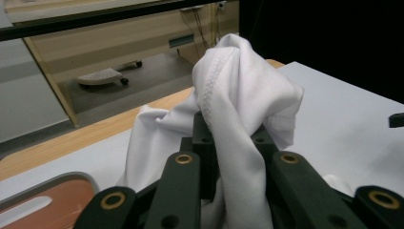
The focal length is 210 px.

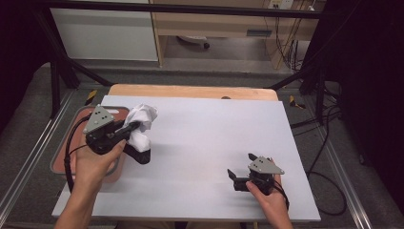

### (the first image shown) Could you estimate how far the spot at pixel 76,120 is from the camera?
Its depth is about 1.40 m.

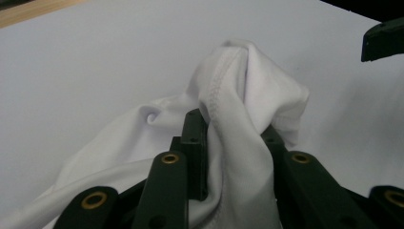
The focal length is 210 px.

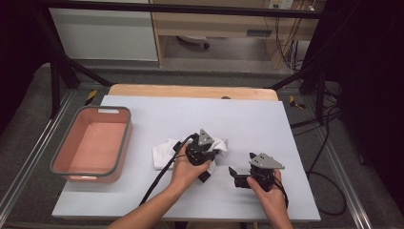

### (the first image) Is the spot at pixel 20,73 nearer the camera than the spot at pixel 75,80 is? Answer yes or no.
yes

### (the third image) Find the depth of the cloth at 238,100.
Looks like 0.09 m.

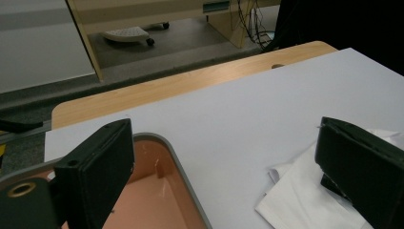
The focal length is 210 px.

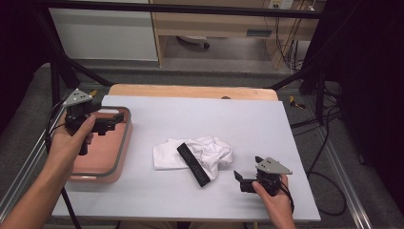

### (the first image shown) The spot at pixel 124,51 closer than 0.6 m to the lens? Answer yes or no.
no

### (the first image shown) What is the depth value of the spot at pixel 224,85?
The depth is 0.09 m.

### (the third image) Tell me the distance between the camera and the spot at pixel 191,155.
The spot at pixel 191,155 sits about 0.08 m away.

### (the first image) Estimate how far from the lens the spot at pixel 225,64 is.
Approximately 0.10 m.

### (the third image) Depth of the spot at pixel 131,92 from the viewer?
About 0.19 m.

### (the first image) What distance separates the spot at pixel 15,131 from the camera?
It's roughly 1.22 m from the lens.

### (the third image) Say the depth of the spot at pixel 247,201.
Somewhere near 0.07 m.

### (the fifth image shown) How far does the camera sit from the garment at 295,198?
Depth: 0.30 m.

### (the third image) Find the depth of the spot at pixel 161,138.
It's 0.16 m away.

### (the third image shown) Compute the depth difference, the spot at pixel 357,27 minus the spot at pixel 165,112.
The spot at pixel 357,27 is 0.11 m farther back.

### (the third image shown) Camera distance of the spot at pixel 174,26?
0.26 m.

